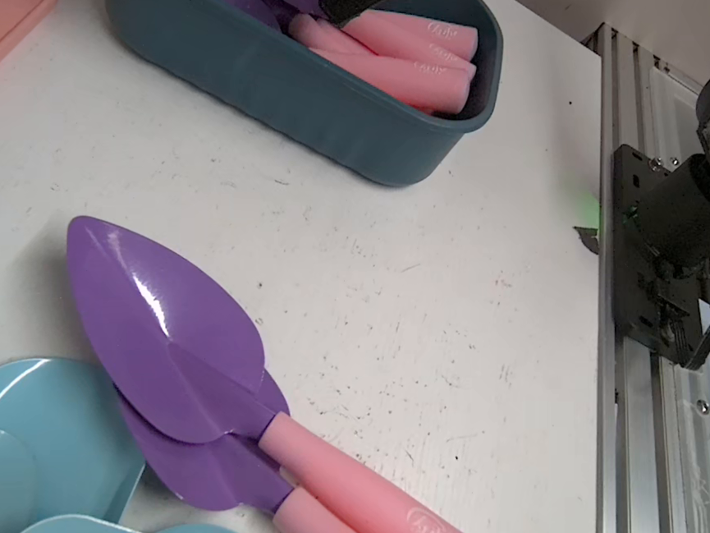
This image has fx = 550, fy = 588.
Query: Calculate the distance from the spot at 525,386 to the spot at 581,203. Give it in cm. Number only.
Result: 18.6
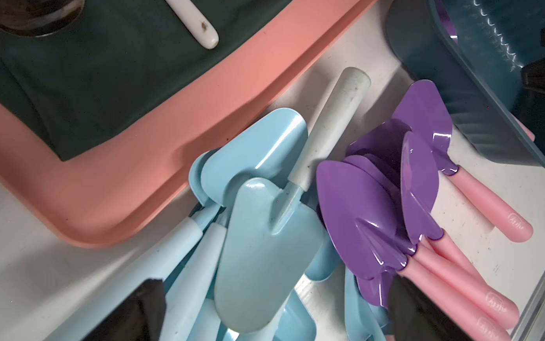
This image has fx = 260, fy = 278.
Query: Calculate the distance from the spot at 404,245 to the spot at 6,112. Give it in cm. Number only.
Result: 30.8
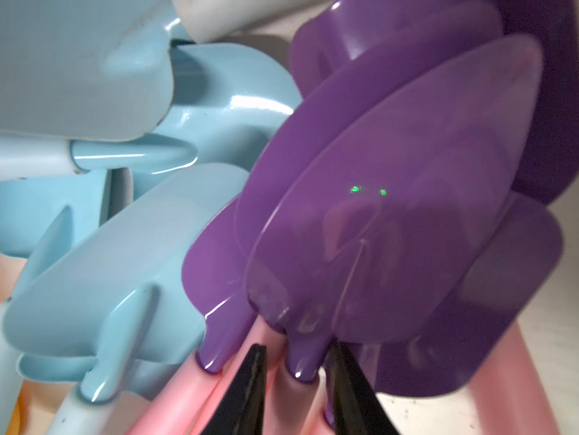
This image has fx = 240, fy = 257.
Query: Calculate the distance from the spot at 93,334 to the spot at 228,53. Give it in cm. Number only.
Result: 13.0
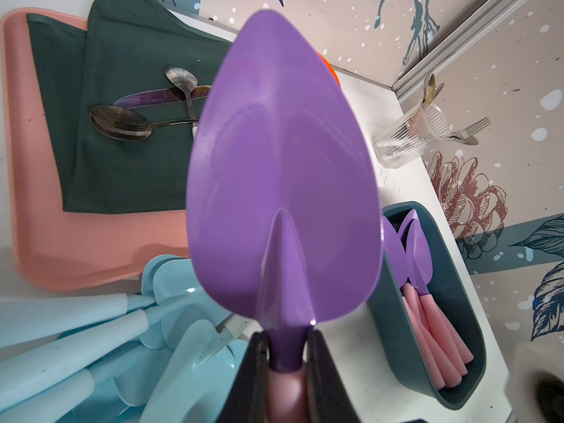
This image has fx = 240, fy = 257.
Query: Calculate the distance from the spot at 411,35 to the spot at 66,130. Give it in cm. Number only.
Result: 71.7
